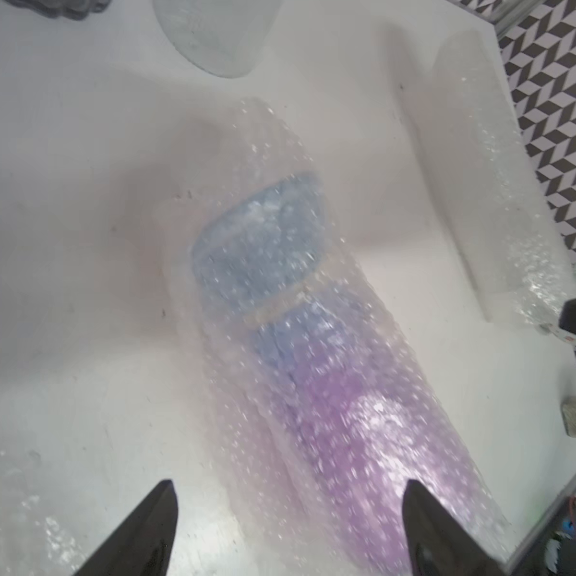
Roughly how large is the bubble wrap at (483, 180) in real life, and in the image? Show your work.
True size ≈ 31.1 cm
Edges: (436, 59), (539, 324)
Size in the image = √((539 - 436)² + (324 - 59)²) = 284 px
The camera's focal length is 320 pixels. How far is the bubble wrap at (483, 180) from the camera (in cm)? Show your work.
Distance from the camera = focal length × true size / size in the image = 320 × 31.1 / 284 = 35.0 cm
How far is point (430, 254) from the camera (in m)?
0.391
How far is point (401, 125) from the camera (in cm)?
40.1
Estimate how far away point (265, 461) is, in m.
0.243
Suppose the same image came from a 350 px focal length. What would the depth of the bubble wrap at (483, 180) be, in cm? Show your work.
Distance from the camera = focal length × true size / size in the image = 350 × 31.1 / 284 = 38.3 cm
